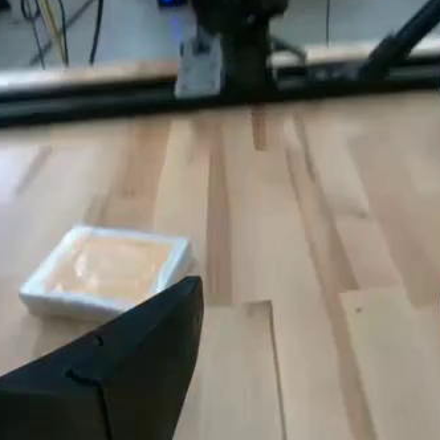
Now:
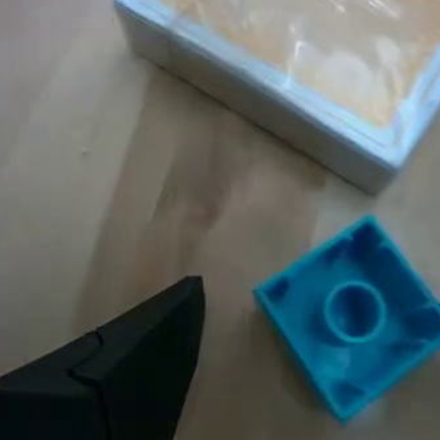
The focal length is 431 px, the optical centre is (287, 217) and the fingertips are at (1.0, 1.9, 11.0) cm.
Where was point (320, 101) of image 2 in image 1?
[113, 301]
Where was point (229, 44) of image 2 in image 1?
[72, 292]
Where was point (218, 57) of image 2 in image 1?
[67, 299]
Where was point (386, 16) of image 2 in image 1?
[138, 260]
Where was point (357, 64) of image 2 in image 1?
[127, 282]
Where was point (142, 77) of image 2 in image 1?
[39, 324]
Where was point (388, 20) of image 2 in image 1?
[139, 261]
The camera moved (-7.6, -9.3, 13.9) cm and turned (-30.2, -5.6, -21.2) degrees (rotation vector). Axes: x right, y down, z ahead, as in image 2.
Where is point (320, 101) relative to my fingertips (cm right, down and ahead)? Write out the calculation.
Same point in image 1: (113, 301)
Lens distortion: small
Corrected for the turn = (113, 301) rotated by (30.2, 5.6, 21.2) degrees = (174, 7)
Shift in x = 174 - 320 = -146 px
Pixels from centre = 174 - 287 = -113 px
Depth = (focal length * move right - pixels from centre * move ahead) / shift = (431 * (-7.6) - (-113) * 13.9) / (-146) = (-3275.6 - (-1570.7)) / (-146) = -1704.9 / (-146) = 11.7 cm
Right of the camera = (x - centre x) * depth / focal length = (320 - 287) * 11.7 / 431 = 0.9 cm
Down from the camera = (y - centre y) * depth / focal length = (101 - 217) * 11.7 / 431 = -3.1 cm
Offset = (right, down, depth) - fingertips = (0.9, -3.1, 11.7) - (1.0, 1.9, 11.0) = (-0.1, -5.0, 0.7) cm
Is that point where the fingertips would close? no
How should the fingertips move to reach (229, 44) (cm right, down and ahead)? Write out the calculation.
Same point in image 1: (72, 292)
Lens distortion: small
Corrected for the turn = (72, 292) rotated by (30.2, 5.6, 21.2) degrees = (135, -19)
Shift in x = 135 - 229 = -94 px
Pixels from centre = 135 - 287 = -152 px
Depth = (focal length * move right - pixels from centre * move ahead) / shift = (431 * (-7.6) - (-152) * 13.9) / (-94) = (-3275.6 - (-2112.8)) / (-94) = -1162.8 / (-94) = 12.4 cm
Right of the camera = (x - centre x) * depth / focal length = (229 - 287) * 12.4 / 431 = -1.7 cm
Down from the camera = (y - centre y) * depth / focal length = (44 - 217) * 12.4 / 431 = -5.0 cm
Offset = (right, down, depth) - fingertips = (-1.7, -5.0, 12.4) - (1.0, 1.9, 11.0) = (-2.7, -6.9, 1.4) cm
Is that point where the fingertips would close? no
